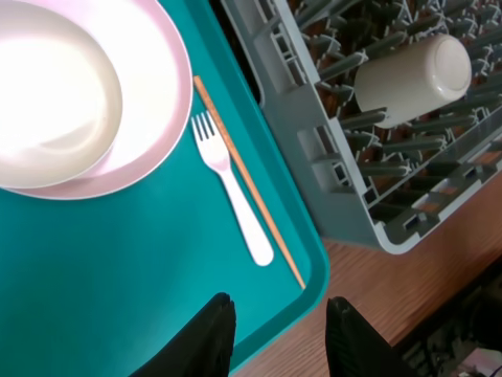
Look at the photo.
[request] From the fingertips, how would one move along the gripper's axes to arrive at the wooden stick at <198, 79>?
[reply] left by 7.5 cm, then up by 2.6 cm, then forward by 24.9 cm
[request] The plate at <130, 25> is the target. How far do I shift sideways and vertically to align?
[reply] left by 12.6 cm, then up by 7.1 cm
[request] Whether the teal tray at <82, 278> is to the gripper's right. Answer yes or no.
[reply] no
[request] What side-to-side motion aligns the claw with the bowl at <35, 92>?
[reply] left by 18.7 cm
[request] How far ahead of the fingertips, along the gripper's axis, is the teal tray at <82, 278>?
[reply] 14.8 cm
